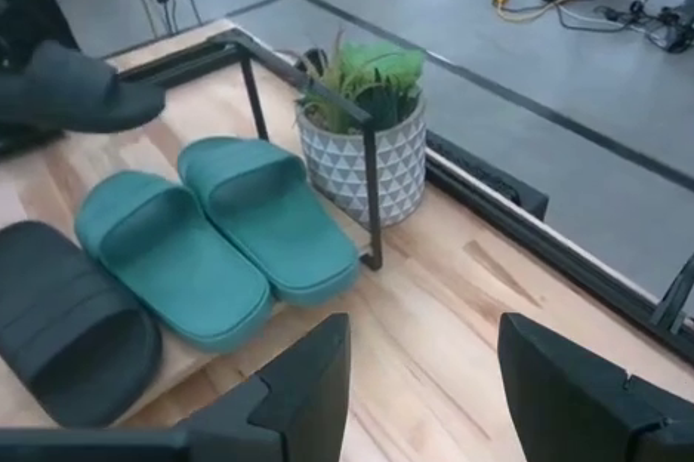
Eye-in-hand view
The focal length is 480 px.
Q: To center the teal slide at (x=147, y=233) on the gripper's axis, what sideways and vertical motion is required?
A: 21.9 cm left; 8.3 cm down
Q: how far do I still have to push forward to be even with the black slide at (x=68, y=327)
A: around 21.1 cm
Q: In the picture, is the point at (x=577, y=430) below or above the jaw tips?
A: below
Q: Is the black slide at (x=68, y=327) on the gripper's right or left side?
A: left
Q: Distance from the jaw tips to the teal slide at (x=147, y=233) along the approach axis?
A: around 30.8 cm
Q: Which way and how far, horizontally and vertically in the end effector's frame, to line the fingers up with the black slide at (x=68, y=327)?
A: 24.0 cm left; 12.3 cm down
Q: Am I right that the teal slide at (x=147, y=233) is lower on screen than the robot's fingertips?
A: no
